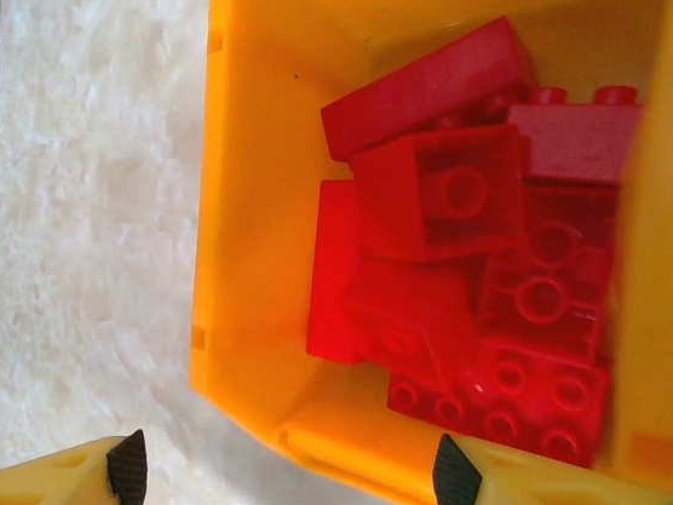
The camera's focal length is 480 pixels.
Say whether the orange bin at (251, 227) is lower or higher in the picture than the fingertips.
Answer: higher
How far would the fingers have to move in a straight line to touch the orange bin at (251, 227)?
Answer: 82 mm
